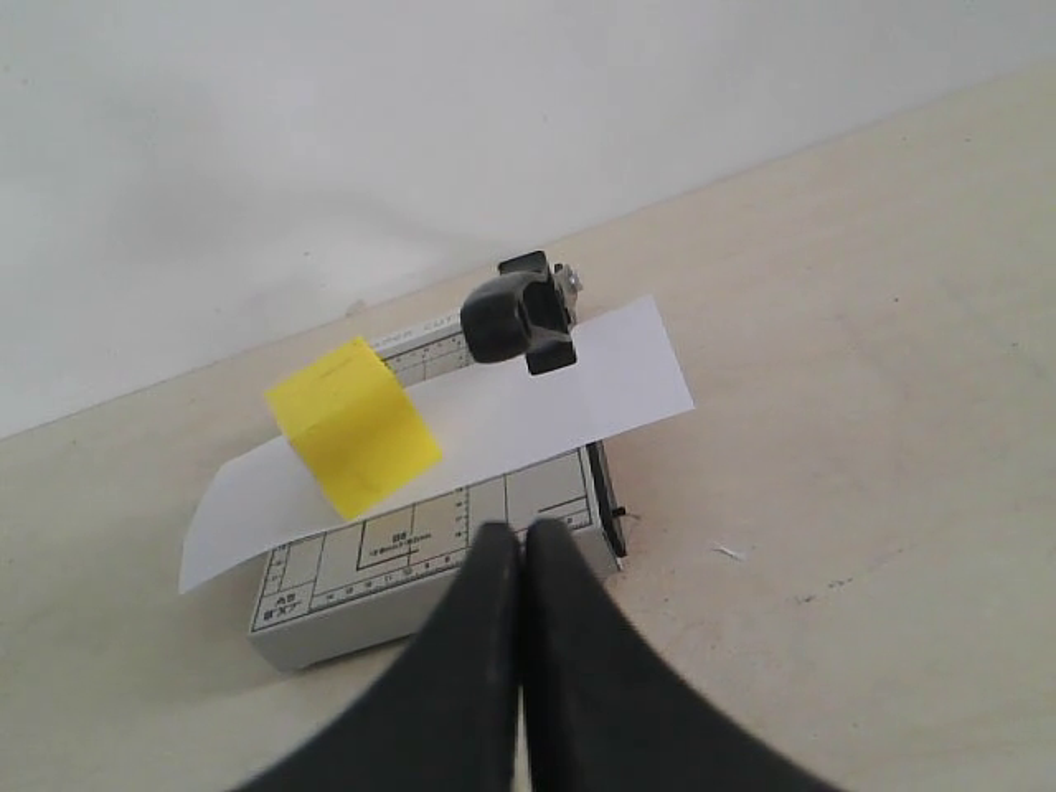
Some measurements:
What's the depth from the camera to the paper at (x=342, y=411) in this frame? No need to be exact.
40 cm.
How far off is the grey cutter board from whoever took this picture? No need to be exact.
39 cm.
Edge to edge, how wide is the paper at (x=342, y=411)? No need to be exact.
6 cm.
